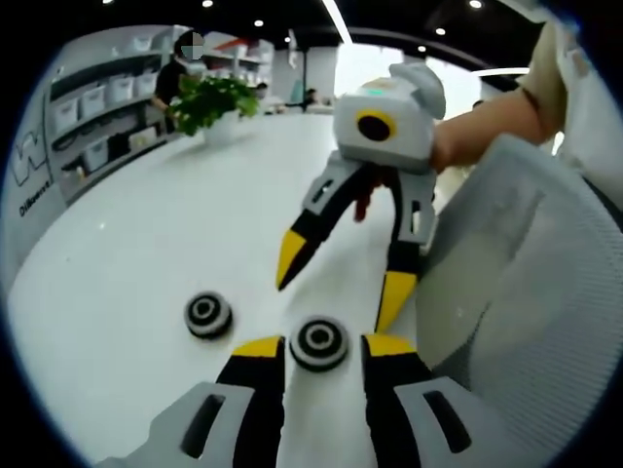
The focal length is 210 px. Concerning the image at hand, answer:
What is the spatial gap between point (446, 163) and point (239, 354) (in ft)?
0.78

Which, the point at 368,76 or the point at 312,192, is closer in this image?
the point at 312,192

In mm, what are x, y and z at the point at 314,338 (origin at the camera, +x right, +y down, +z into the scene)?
(-3, 71, 136)

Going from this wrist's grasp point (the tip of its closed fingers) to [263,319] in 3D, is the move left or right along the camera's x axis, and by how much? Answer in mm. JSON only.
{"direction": "left", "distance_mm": 51}

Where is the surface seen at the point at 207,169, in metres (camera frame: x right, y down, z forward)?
(-0.284, -0.179, 0.455)

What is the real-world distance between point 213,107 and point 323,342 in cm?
72.7

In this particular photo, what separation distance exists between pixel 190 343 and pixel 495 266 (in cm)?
28.5

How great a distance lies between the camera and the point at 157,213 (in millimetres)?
294

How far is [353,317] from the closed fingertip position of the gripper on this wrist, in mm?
62

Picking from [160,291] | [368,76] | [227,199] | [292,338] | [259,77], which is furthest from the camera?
[368,76]

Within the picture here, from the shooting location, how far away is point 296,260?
165mm

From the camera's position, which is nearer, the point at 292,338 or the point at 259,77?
the point at 292,338

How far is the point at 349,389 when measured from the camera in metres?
0.12

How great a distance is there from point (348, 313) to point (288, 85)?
5.40 meters

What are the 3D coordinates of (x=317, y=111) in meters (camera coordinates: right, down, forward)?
(-0.011, -1.958, 2.762)

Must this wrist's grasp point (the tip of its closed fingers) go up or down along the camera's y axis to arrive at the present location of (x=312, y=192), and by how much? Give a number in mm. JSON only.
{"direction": "up", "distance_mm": 98}

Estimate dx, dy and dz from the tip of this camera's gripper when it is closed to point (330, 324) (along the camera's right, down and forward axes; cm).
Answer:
(0.5, 0.5, 3.0)

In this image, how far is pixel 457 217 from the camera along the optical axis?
0.640 feet

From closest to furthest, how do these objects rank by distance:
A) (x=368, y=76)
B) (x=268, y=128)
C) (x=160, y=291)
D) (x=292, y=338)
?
1. (x=292, y=338)
2. (x=160, y=291)
3. (x=268, y=128)
4. (x=368, y=76)

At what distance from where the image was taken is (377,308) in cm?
17.7

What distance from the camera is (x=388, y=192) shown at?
36.3 centimetres

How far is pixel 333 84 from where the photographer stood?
4016mm

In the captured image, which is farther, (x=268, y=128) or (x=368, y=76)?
(x=368, y=76)

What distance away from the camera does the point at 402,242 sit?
0.448ft

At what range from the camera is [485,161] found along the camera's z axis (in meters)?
0.16

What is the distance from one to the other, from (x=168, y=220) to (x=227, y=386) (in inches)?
12.33
